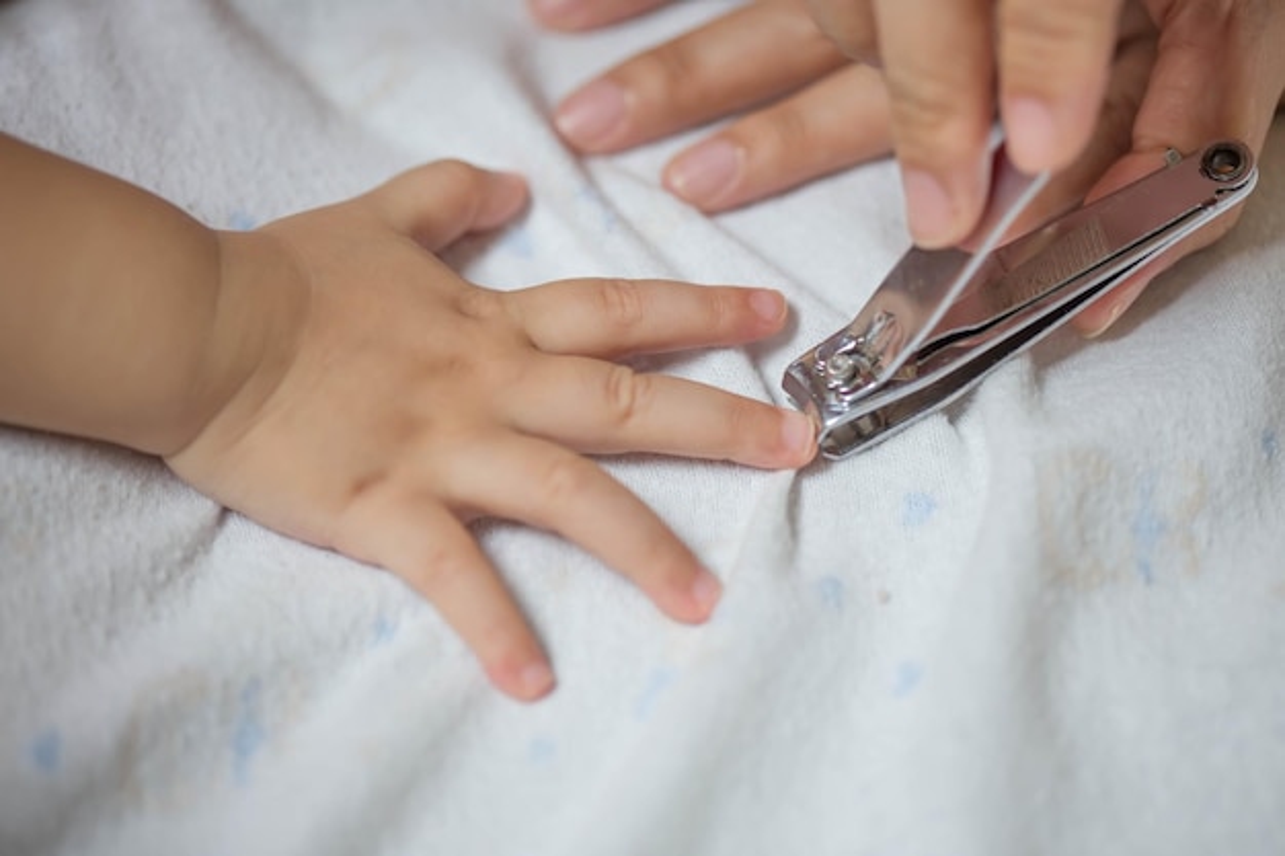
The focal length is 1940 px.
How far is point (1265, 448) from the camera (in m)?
0.221
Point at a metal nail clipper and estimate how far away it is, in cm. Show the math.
Location: (1000, 294)
Edge pixels: (803, 409), (1247, 150)
Size in the image = sqrt((1247 - 803)**2 + (409 - 150)**2) = 514 px
Real size ~ 5.7 cm
Depth = focal length * real size / size in the image = 1940 * 5.7 / 514 = 21.5 cm
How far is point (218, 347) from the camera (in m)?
0.206
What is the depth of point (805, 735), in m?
0.200
